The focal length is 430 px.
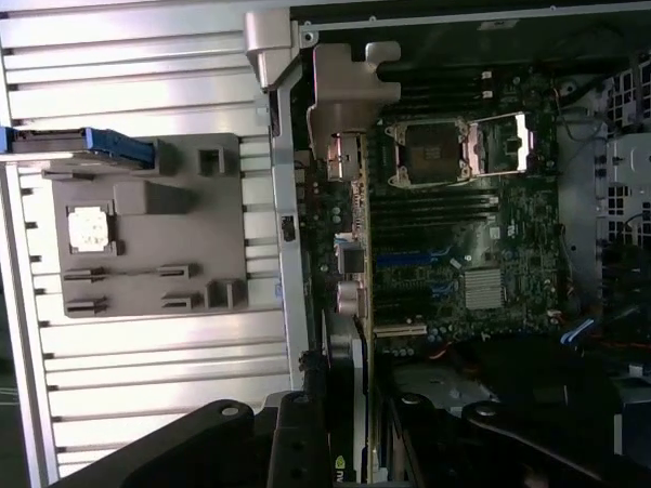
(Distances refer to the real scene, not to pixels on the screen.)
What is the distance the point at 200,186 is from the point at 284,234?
0.202 meters

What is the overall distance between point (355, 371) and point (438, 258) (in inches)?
14.66

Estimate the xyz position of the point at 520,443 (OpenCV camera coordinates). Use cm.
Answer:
(4.1, 4.2, 9.0)

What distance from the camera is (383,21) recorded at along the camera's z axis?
32.3cm

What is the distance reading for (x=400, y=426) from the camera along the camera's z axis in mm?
96

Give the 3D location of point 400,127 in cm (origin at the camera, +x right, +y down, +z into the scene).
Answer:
(8.3, -13.0, 47.3)

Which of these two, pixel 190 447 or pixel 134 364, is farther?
pixel 134 364

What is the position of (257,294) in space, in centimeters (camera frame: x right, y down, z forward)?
(-8.1, 6.1, 51.0)

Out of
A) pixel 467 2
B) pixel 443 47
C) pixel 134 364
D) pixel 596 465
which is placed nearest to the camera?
pixel 596 465

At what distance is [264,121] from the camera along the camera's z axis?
1.616ft

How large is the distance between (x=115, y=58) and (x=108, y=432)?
449mm

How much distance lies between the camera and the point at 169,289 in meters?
0.500

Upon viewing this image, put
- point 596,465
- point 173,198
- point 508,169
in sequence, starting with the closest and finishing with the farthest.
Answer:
point 596,465, point 173,198, point 508,169

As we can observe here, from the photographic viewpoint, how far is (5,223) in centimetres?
49.8

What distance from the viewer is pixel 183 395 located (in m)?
0.517

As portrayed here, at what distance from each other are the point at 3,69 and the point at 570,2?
583mm

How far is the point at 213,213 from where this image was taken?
494mm

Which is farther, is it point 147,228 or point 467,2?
point 147,228

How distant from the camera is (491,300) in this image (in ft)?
1.604

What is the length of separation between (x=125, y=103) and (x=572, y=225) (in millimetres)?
543

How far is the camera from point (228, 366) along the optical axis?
516 mm

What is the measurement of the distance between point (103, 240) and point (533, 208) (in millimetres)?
491

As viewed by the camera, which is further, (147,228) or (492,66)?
(147,228)
